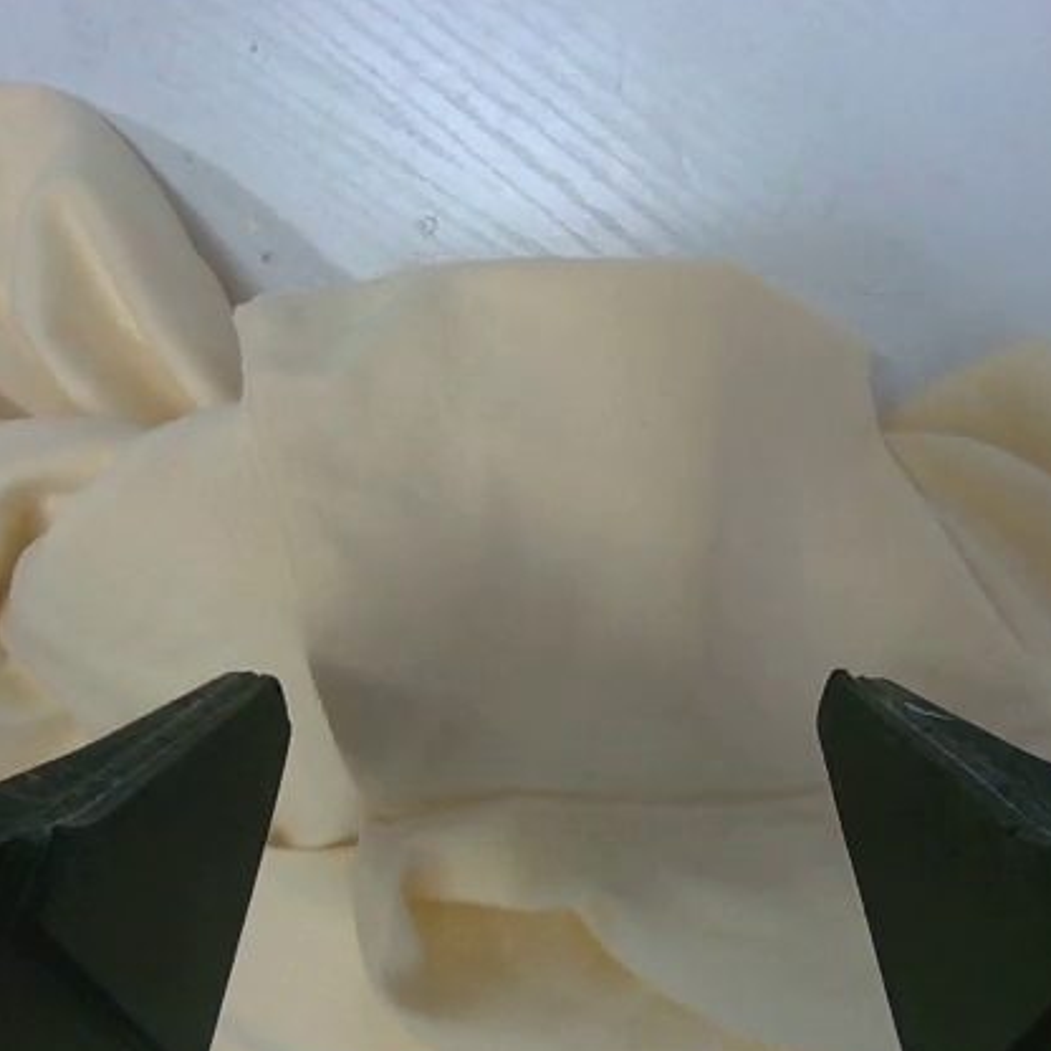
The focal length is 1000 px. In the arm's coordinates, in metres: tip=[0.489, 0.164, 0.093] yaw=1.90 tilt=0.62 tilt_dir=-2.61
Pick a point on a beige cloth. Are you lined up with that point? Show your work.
Beige cloth: pixel (552, 531)
Where the gripper would land if it went straight down: (557, 626)
Offset right in the picture ≈ -0.002 m
Offset up in the picture ≈ 0.016 m
Picture right, in the arm's axes = (cos(yaw), sin(yaw)) = (cos(1.90), sin(1.90)) = (-0.323, 0.946)
Picture up, in the arm's axes = (-sin(yaw), cos(yaw)) = (-0.946, -0.323)
Move = offset right * picture right + offset up * picture up = -0.002 * (-0.323, 0.946) + 0.016 * (-0.946, -0.323) = (-0.014, -0.007) m
Goal = tip + move = (0.489, 0.164) + (-0.014, -0.007) = (0.475, 0.157) m
Length of the move = sqrt((-0.014)^2 + (-0.007)^2) = 0.016 m
Lined up (within 0.02 m)? 0.016 < 0.02, so yes
